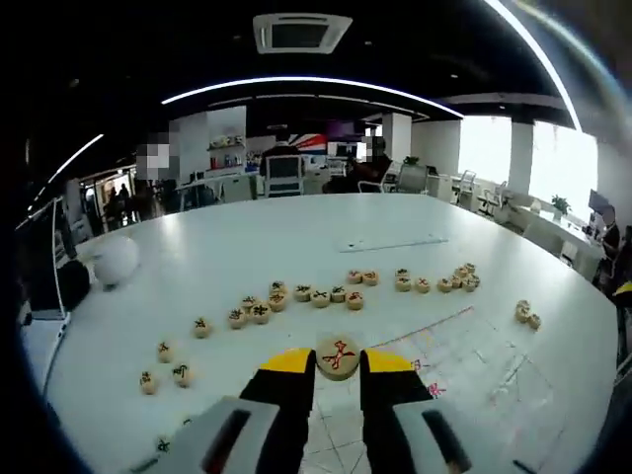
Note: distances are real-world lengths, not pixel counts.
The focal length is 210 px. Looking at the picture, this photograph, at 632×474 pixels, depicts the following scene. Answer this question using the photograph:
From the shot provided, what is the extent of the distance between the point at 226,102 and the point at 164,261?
5089 mm

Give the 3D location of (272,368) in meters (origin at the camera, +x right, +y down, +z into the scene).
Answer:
(-0.028, 0.053, 0.086)

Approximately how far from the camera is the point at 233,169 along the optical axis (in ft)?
10.318

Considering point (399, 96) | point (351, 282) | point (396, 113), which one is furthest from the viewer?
point (396, 113)

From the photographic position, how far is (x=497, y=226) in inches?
25.08

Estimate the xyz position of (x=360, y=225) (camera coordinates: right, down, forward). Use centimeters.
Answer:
(8.1, -8.3, 55.9)

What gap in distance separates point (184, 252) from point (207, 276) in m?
0.165

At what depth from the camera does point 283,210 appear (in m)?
0.696

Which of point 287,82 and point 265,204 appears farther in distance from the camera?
point 287,82

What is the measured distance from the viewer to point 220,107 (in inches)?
137.32

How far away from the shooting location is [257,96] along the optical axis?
3522 millimetres

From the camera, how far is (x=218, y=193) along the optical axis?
11.462 ft

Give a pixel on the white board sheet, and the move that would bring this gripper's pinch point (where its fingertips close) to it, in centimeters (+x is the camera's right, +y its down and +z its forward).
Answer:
[464, 346], offset (16.0, 5.6, 6.9)

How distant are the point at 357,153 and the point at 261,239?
2.925 m

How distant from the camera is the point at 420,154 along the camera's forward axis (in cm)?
536.3

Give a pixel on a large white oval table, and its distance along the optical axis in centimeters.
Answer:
[295,232], 50.8 centimeters

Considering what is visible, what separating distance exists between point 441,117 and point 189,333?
6475mm

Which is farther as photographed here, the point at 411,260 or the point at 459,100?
the point at 459,100

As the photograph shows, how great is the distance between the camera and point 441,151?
4627 mm
